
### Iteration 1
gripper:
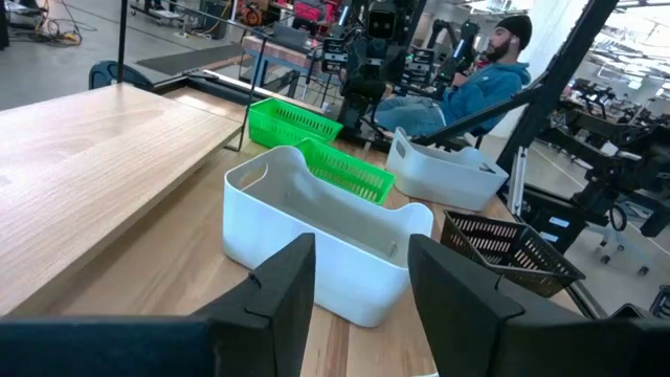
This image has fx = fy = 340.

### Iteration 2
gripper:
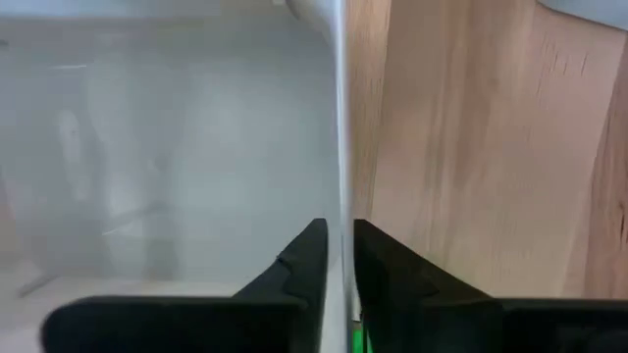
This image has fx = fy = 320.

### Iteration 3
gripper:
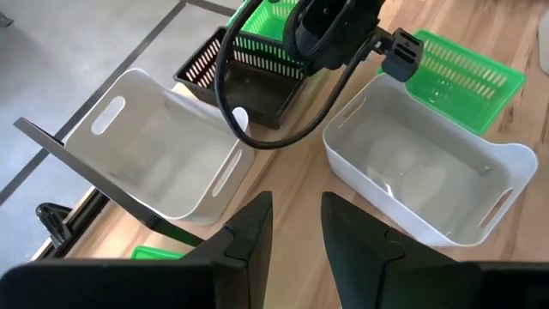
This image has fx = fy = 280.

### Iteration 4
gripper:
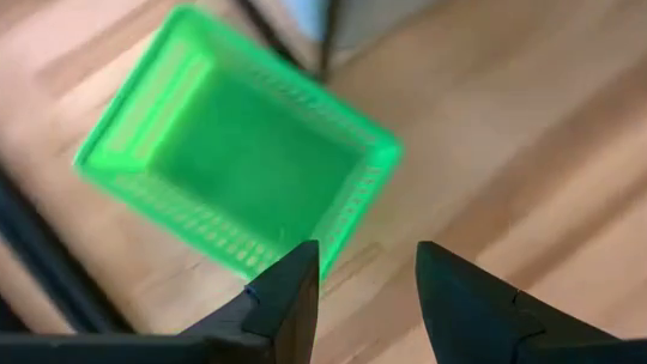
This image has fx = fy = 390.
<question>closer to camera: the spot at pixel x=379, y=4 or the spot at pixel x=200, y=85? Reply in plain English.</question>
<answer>Out of the spot at pixel x=379, y=4 and the spot at pixel x=200, y=85, closest to the camera is the spot at pixel x=379, y=4.</answer>
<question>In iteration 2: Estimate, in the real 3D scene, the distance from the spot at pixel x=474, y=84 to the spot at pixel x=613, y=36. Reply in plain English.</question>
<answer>Measured point to point, the spot at pixel x=474, y=84 and the spot at pixel x=613, y=36 are 66 mm apart.</answer>
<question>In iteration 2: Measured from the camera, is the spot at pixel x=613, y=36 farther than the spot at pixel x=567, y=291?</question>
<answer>nope</answer>
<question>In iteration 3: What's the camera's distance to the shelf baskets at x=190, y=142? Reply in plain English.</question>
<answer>Looking through the camera, the shelf baskets at x=190, y=142 is about 394 mm away.</answer>
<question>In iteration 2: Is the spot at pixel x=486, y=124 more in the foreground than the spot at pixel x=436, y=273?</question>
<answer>nope</answer>
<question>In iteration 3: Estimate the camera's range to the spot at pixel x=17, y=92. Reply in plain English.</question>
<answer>The camera sees the spot at pixel x=17, y=92 at a depth of 1884 mm.</answer>
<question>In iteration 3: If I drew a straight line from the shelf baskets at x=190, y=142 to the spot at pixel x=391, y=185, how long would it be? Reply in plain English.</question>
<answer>The spot at pixel x=391, y=185 lies at a distance from the shelf baskets at x=190, y=142 of about 283 mm.</answer>
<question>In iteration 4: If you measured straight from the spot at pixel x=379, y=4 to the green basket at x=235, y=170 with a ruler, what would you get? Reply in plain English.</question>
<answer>In the real scene, the spot at pixel x=379, y=4 and the green basket at x=235, y=170 are separated by 142 mm, point to point.</answer>
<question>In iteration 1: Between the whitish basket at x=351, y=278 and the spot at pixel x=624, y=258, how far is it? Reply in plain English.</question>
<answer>Straight-line distance, the spot at pixel x=624, y=258 to the whitish basket at x=351, y=278: 4112 mm.</answer>
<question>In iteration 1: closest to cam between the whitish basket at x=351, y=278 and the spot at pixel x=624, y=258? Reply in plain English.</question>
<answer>Depth-wise, of the whitish basket at x=351, y=278 and the spot at pixel x=624, y=258, the nearer is the whitish basket at x=351, y=278.</answer>
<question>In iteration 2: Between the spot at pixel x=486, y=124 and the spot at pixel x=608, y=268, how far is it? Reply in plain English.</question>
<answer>From the spot at pixel x=608, y=268 to the spot at pixel x=486, y=124 it is 108 mm.</answer>
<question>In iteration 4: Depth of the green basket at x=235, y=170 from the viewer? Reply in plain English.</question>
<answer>The depth of the green basket at x=235, y=170 is 273 mm.</answer>
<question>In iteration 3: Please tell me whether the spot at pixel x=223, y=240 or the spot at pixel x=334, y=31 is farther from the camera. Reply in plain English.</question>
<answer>Of the spot at pixel x=223, y=240 and the spot at pixel x=334, y=31, the one farther from the camera is the spot at pixel x=334, y=31.</answer>
